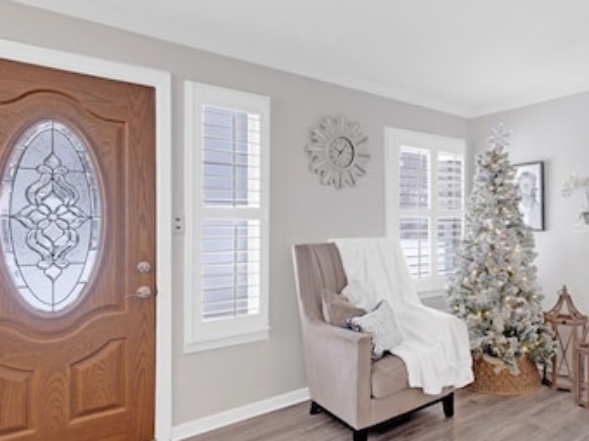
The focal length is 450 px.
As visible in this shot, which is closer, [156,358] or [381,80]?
[156,358]

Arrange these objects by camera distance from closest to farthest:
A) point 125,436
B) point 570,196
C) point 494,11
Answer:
point 494,11 → point 125,436 → point 570,196

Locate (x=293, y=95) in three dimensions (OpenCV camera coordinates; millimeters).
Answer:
(34, -938, 3474)

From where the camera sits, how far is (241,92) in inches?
128

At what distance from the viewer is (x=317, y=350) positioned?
9.58ft

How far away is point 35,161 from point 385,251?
91.0 inches

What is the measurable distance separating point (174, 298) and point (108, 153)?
944 mm

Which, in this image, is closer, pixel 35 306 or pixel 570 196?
pixel 35 306

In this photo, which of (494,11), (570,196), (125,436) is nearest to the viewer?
(494,11)

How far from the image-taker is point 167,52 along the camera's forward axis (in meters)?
3.06

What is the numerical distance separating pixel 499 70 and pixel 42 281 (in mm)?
3322

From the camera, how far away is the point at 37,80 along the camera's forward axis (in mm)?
2742

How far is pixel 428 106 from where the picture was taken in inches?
165

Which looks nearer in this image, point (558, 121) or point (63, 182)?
point (63, 182)

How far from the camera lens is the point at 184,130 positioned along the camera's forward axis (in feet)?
10.1

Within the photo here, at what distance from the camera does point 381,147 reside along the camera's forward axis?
3.90 m

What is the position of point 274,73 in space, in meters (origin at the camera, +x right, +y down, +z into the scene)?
(-0.10, -1.07, 3.40)

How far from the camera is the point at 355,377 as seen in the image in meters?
2.52

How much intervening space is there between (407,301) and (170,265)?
1707 millimetres

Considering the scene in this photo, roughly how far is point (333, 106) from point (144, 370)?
7.57 ft

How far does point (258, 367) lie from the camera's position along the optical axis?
10.9 feet

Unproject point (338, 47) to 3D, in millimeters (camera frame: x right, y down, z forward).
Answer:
(336, -1198, 3132)

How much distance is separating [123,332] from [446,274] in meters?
2.86
